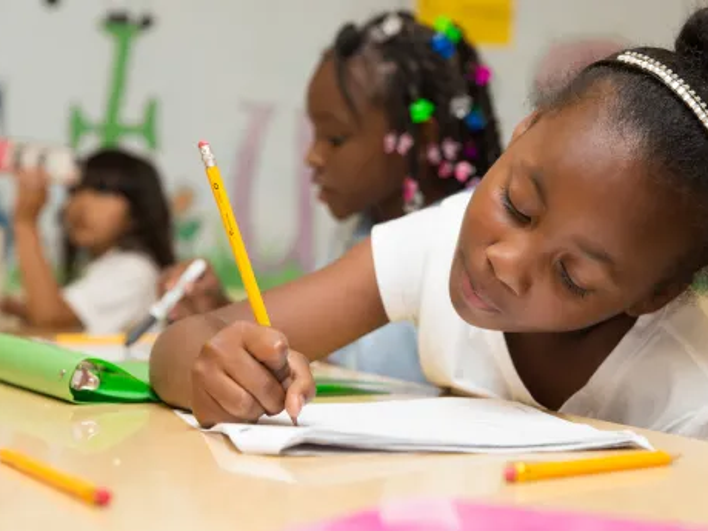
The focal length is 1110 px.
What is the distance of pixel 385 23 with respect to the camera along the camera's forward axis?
56.4 inches

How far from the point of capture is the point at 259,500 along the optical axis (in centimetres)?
46

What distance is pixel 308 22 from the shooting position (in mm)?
2006

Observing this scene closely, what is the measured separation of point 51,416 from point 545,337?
1.25 feet

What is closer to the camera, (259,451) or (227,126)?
(259,451)

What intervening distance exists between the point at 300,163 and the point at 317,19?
0.26 m

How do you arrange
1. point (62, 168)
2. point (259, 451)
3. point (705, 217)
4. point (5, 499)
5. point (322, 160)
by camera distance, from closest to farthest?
point (5, 499) → point (259, 451) → point (705, 217) → point (322, 160) → point (62, 168)

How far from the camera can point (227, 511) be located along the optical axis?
439mm

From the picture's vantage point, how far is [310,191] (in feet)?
6.57

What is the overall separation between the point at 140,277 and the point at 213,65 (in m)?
0.39

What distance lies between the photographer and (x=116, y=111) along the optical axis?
1930 mm

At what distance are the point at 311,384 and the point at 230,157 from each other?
1360mm

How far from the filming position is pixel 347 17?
2.01 metres

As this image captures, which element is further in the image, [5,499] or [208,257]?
[208,257]

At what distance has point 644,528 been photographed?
42 cm

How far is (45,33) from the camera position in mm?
1890

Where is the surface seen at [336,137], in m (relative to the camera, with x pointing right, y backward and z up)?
(-0.02, -1.40, 0.16)

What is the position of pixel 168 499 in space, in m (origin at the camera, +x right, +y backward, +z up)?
(-0.08, -0.46, -0.10)

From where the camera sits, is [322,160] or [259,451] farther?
[322,160]

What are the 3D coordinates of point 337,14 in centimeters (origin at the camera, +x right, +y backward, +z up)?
(-3, -201, 45)

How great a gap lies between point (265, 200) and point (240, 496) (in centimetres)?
153

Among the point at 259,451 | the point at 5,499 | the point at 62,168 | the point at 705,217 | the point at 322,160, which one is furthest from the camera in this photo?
the point at 62,168

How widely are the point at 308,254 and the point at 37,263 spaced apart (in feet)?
1.55
